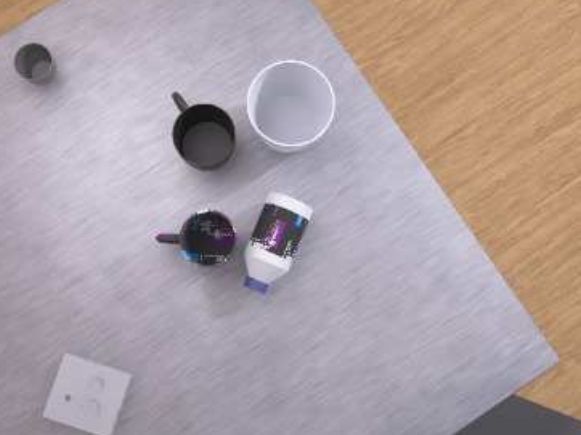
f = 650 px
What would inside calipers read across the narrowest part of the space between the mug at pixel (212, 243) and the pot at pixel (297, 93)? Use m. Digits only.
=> 0.103
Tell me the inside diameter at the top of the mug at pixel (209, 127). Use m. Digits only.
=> 0.076
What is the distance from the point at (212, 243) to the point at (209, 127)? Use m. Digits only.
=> 0.156
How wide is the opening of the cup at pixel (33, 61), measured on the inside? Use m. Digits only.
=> 0.047
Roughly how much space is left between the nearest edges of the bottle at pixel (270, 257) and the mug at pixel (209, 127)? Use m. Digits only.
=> 0.068
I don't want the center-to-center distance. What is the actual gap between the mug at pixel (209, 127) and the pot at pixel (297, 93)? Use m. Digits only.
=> 0.020
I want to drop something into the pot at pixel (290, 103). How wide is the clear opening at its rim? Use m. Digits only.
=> 0.102
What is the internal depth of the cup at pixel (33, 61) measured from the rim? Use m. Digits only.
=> 0.045
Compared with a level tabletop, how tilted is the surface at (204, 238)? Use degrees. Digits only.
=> 0
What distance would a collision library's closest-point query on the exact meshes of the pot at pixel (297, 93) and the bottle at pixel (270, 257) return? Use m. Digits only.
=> 0.054
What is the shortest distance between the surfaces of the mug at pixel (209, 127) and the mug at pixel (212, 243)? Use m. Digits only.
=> 0.055
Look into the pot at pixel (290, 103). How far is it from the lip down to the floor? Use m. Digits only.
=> 0.092
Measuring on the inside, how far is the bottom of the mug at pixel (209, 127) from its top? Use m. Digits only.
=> 0.067
